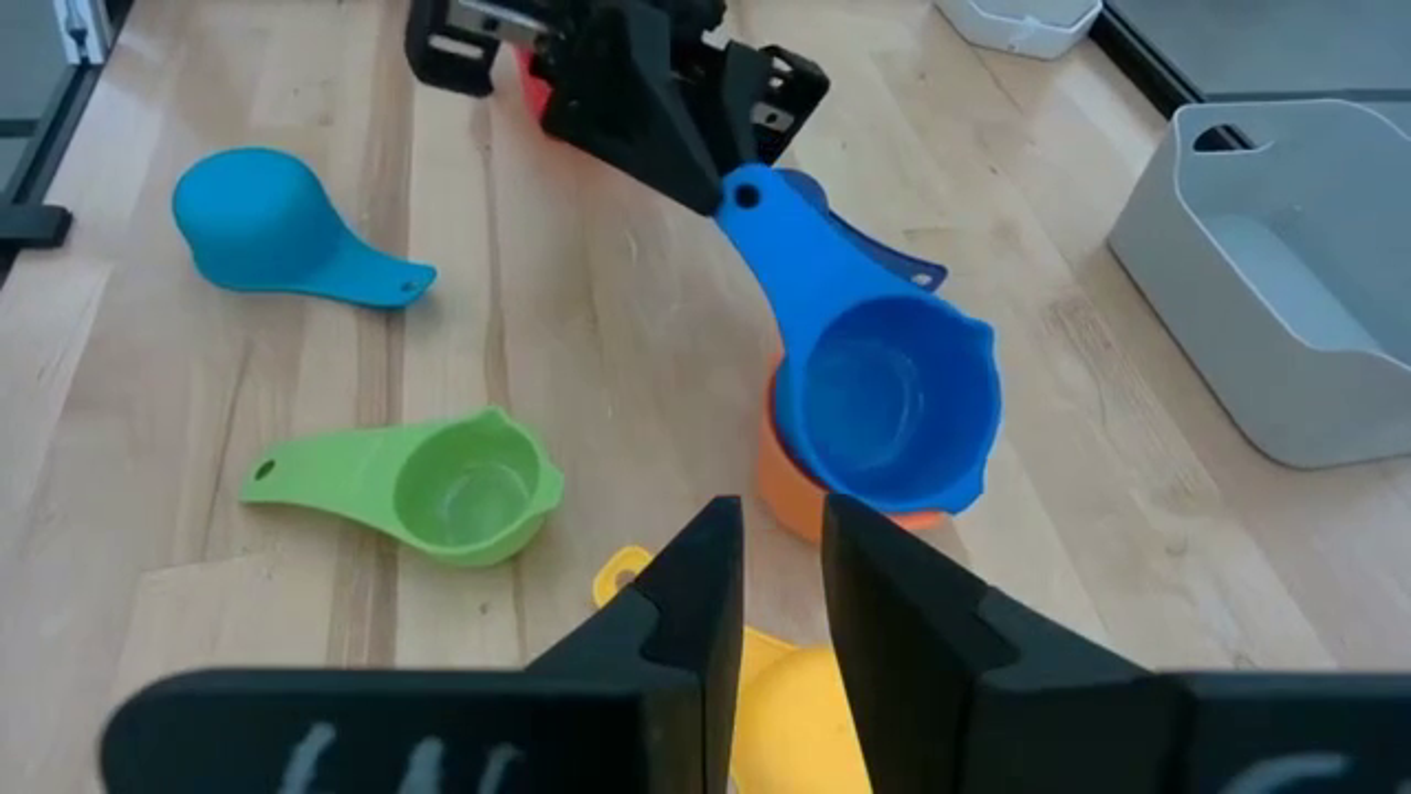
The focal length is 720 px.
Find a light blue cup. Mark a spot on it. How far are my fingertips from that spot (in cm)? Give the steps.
Where the fingertips would meet: pixel (778, 522), depth ≈ 10.9 cm
Light blue cup: pixel (272, 241), depth ≈ 33.7 cm
Ahead = object depth − fingertip depth = 33.7 − 10.9 = 22.8 cm
Right of the fingertips ≈ -21.8 cm
Down from the fingertips ≈ -9.4 cm
Distance = √(ahead² + right² + down²) = √(22.8² + (-21.8)² + (-9.4)²) = 32.9 cm
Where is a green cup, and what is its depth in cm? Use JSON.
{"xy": [453, 484], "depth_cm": 29.2}
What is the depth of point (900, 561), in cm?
8.0
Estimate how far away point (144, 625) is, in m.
0.257
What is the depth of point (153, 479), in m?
0.289
